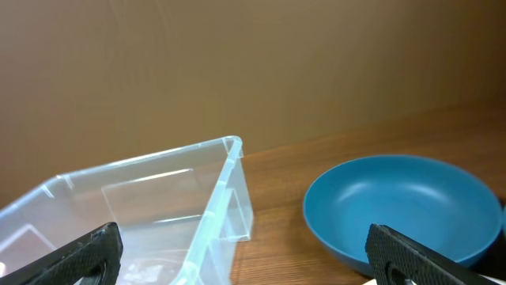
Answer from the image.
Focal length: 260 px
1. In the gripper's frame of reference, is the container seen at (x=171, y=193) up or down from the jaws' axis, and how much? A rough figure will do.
down 20 centimeters
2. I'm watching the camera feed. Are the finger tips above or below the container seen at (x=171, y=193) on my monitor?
below
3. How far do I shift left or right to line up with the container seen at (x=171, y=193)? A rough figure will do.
left 14 centimeters
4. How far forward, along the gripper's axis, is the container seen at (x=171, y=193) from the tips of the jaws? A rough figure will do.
30 centimeters
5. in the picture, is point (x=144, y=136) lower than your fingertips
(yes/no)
no
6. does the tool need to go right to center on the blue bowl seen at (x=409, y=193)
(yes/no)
yes
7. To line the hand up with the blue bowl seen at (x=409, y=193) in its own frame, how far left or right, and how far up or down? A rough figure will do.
right 22 centimeters and down 14 centimeters
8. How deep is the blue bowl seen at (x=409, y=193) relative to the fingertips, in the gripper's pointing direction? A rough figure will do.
23 centimeters
